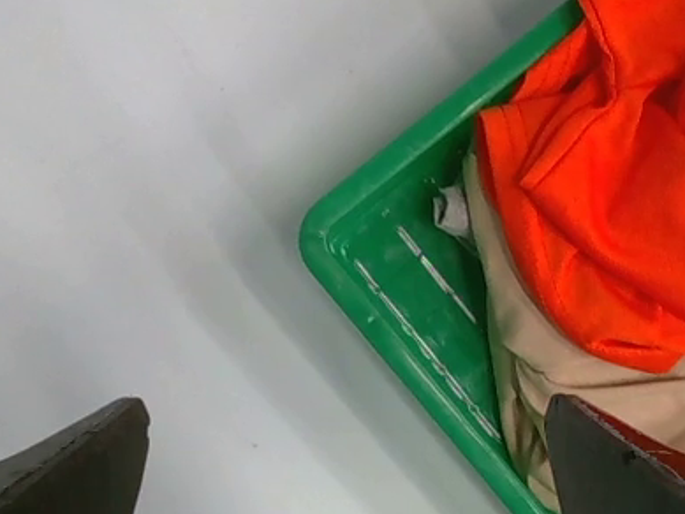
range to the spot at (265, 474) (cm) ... 32.6
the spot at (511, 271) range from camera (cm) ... 30.2
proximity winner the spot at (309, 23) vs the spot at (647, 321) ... spot at (647, 321)
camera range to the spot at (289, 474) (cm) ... 32.8
